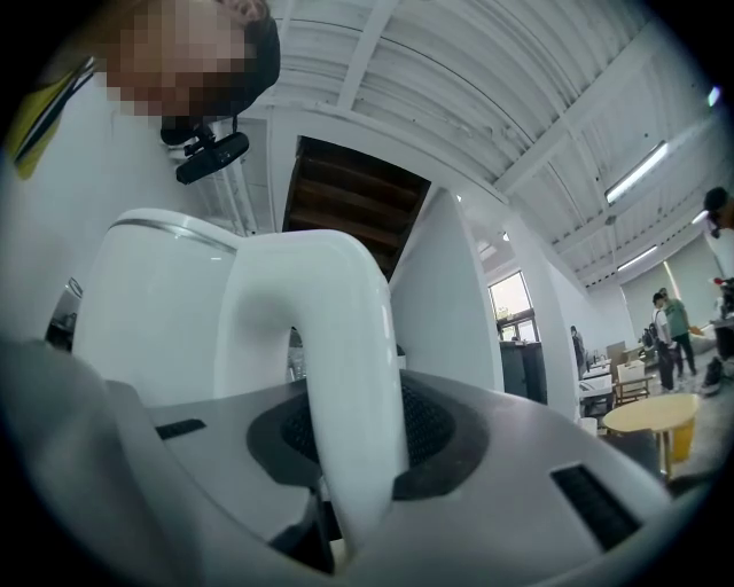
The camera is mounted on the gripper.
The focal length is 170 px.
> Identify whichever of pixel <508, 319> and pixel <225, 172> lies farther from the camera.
pixel <508, 319>
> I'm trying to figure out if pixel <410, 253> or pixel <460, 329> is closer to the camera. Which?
pixel <460, 329>
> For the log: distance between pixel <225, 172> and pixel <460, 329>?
8.1 ft
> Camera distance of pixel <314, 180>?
4.8 ft
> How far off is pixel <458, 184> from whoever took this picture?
4.5 ft
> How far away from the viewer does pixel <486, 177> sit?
4.7 ft
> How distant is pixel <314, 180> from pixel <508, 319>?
20.2 ft
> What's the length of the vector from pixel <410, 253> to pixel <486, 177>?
4.0 ft
